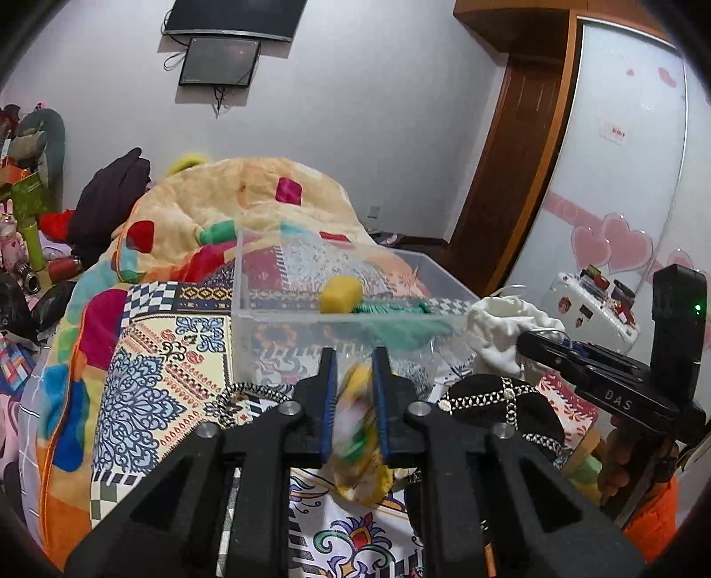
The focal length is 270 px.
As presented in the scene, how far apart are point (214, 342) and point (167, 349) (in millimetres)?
47

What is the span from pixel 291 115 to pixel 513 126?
1683 mm

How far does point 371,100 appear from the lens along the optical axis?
144.6 centimetres

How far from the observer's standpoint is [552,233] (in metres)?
1.06

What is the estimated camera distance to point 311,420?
77 millimetres

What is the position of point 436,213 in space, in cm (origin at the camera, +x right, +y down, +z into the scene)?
(70.0, -64.7, 227.4)

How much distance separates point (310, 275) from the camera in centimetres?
36.6

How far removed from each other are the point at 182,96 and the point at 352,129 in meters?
1.06

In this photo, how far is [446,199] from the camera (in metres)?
2.22

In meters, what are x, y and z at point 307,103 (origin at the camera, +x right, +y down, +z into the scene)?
(-0.282, -1.064, 1.307)

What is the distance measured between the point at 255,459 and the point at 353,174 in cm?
185.5

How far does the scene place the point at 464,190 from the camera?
2.18 meters

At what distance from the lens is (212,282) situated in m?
0.39

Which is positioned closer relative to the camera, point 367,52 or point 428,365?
point 428,365

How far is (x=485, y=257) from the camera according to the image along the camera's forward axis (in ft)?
6.72

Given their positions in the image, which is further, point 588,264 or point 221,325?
point 588,264

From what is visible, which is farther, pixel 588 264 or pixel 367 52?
pixel 367 52

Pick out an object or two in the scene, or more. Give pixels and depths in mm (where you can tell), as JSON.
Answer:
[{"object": "clear bin", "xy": [276, 318]}, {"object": "floral yellow cloth", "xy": [356, 427], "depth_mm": 106}, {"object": "yellow block", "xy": [340, 295], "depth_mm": 290}]
